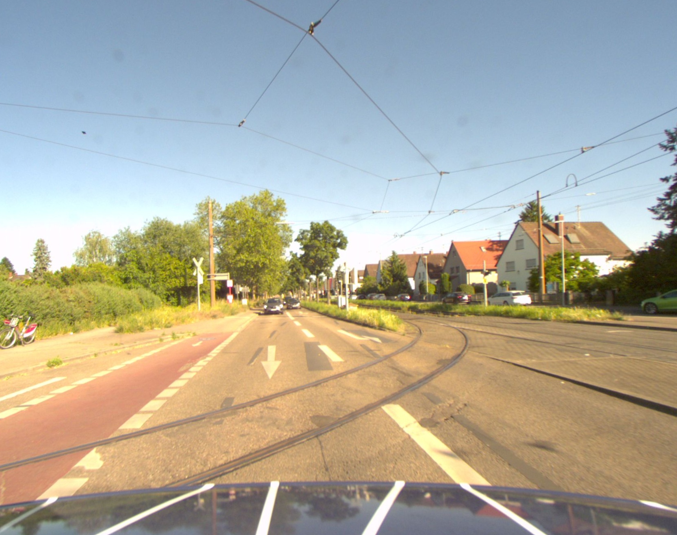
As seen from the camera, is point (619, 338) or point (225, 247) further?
point (225, 247)

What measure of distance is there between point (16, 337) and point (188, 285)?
85.5 ft

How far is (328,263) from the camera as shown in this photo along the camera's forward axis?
36.8 m

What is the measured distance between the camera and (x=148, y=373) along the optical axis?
7.82 m

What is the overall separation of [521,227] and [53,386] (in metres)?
53.7

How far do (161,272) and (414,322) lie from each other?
84.7 ft

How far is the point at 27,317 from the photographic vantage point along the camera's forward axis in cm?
1200

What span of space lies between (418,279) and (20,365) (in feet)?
261

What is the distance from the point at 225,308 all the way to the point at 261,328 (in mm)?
9493

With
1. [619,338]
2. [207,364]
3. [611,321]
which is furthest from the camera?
[611,321]

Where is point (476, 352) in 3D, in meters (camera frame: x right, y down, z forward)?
(3.44, 2.26, 10.27)

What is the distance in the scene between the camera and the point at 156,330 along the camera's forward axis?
16583 mm

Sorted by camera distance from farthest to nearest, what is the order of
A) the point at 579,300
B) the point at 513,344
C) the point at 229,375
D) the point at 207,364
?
1. the point at 579,300
2. the point at 513,344
3. the point at 207,364
4. the point at 229,375

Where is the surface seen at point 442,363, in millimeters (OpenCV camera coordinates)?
(2285, 2243, 9003)

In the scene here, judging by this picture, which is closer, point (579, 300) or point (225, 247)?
point (579, 300)

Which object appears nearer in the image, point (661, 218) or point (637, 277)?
point (637, 277)

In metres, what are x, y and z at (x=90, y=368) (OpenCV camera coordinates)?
(-6.59, 2.64, 8.60)

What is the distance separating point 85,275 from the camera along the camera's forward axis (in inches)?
1104

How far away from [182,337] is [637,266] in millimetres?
29684

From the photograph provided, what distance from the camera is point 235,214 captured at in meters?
55.5

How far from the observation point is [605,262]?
49.8 meters

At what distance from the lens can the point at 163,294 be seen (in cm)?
3210

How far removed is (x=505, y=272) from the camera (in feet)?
178
